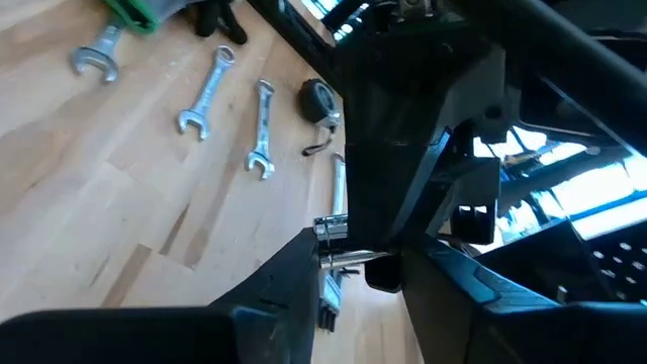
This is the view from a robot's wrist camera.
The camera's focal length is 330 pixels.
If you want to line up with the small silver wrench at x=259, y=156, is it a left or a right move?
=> Left
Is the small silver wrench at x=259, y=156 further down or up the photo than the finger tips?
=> Up
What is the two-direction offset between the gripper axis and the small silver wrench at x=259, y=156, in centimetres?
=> Left by 8.2 centimetres, down by 3.4 centimetres
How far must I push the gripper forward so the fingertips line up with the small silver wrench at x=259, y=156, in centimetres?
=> 22.6 centimetres
